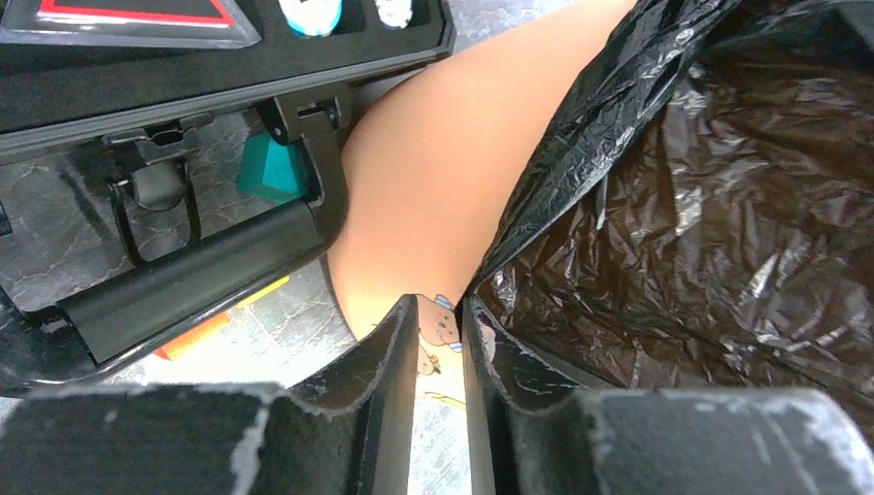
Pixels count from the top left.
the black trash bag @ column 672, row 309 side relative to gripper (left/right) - right
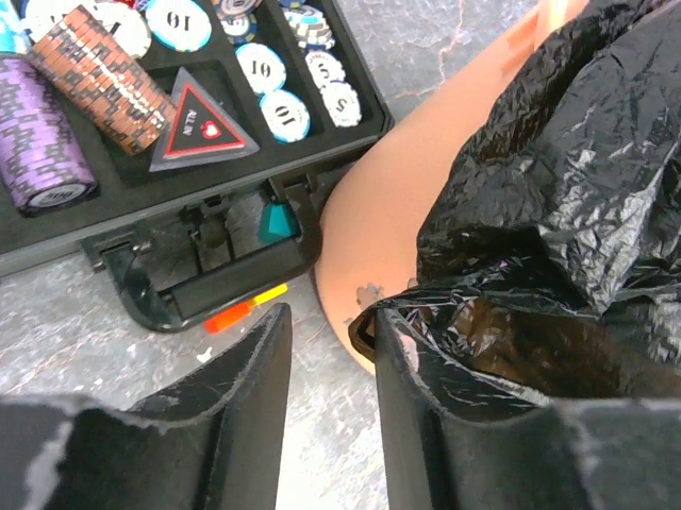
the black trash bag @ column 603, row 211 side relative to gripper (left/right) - right
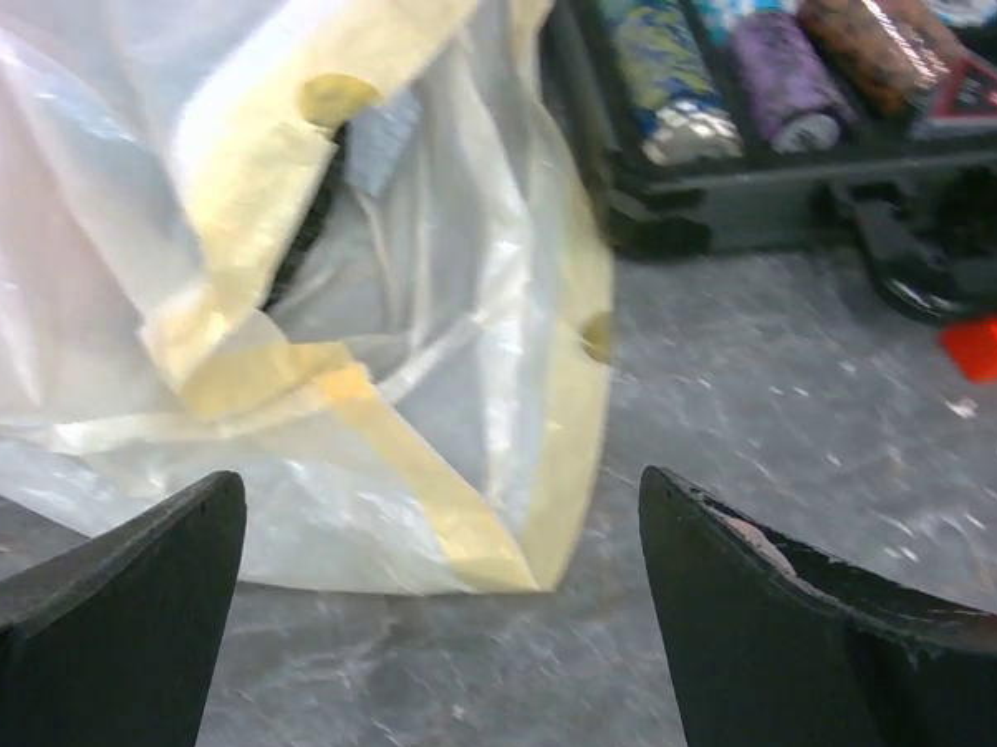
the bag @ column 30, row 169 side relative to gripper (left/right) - left
